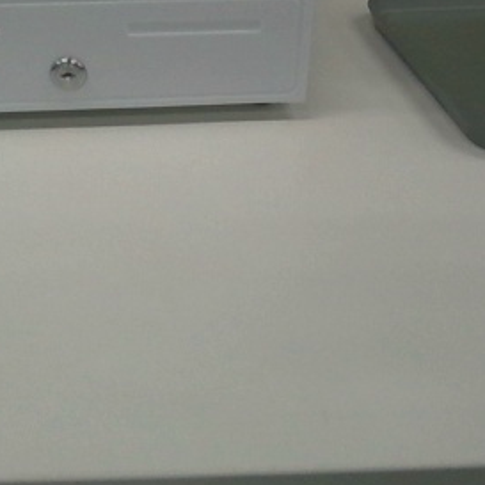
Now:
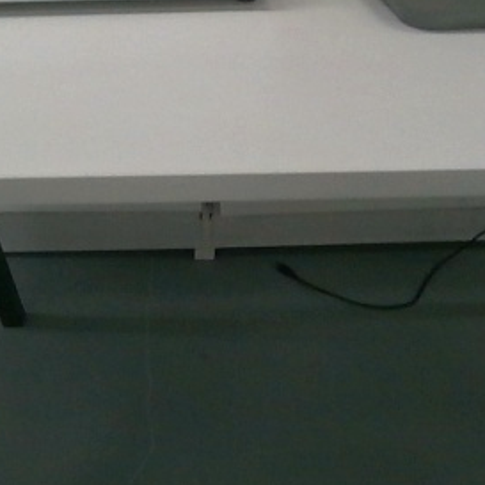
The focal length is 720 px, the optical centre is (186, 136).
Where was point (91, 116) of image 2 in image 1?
[37, 336]
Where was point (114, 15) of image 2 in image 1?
[86, 129]
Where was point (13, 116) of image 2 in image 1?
out of view
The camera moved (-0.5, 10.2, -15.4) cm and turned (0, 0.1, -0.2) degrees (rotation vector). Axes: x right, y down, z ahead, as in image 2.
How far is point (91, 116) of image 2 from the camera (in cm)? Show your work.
In image 1: (37, 336)
Lens distortion: small
Without the rotation = (37, 336) rotated by (0, -0.1, 0.2) degrees = (35, 336)
Disparity in y = 336 - 116 = 220 px
Pixels from centre = 336 - 136 = 200 px
Depth = (focal length · move down - pixels from centre · move ahead) / disparity = (720 · 10.2 - 200 · (-15.4)) / 220 = (7344 - (-3080)) / 220 = 10424 / 220 = 47.4 cm
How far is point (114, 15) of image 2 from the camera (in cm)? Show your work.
In image 1: (86, 129)
Lens distortion: small
Without the rotation = (86, 129) rotated by (0, -0.1, 0.2) degrees = (85, 129)
Disparity in y = 129 - 15 = 114 px
Pixels from centre = 129 - 136 = -7 px
Depth = (focal length · move down - pixels from centre · move ahead) / disparity = (720 · 10.2 - (-7) · (-15.4)) / 114 = (7344 - 107.8) / 114 = 7236.2 / 114 = 63.5 cm
